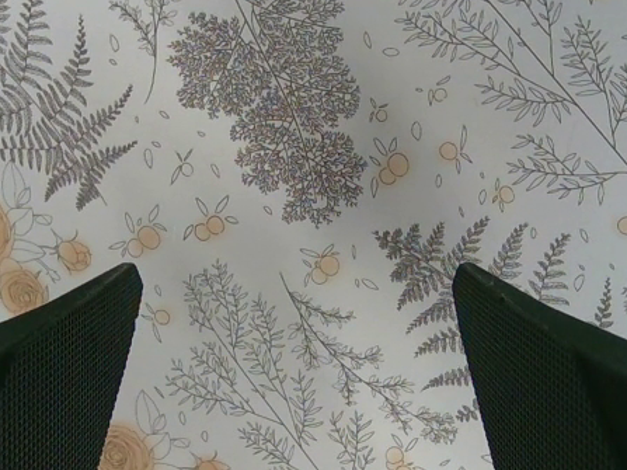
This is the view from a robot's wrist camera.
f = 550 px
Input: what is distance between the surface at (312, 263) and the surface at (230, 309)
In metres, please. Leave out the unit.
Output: 0.049
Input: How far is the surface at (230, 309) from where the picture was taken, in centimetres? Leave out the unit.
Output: 28.6
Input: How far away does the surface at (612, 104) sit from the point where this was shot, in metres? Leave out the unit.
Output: 0.246
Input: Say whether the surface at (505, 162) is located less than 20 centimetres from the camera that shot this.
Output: no
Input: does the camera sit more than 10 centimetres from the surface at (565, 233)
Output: yes
